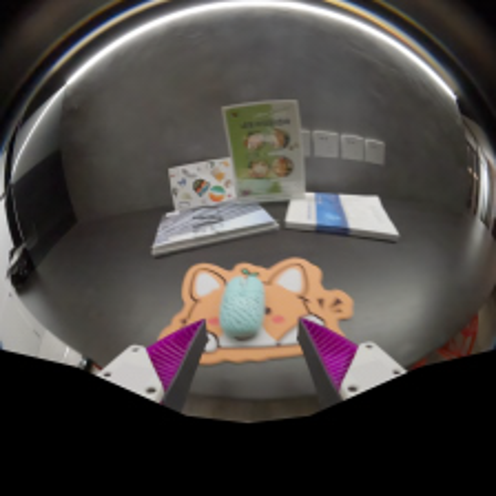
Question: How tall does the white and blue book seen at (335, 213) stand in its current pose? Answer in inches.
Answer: It's 1.2 inches tall.

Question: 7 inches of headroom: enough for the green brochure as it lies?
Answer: No.

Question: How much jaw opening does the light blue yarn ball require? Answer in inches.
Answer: Approximately 2.0 inches.

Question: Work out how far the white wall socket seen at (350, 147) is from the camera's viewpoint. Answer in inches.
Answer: The white wall socket seen at (350, 147) sits about 20.7 inches away.

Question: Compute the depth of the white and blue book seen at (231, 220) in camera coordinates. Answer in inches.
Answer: The depth is 19.5 inches.

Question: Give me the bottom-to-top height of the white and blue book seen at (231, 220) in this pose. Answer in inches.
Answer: It stands 1.0 inches high.

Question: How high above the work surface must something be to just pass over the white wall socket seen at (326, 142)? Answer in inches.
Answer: Its top is 9.1 inches up.

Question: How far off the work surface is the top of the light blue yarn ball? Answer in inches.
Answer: Its top is 1.6 inches up.

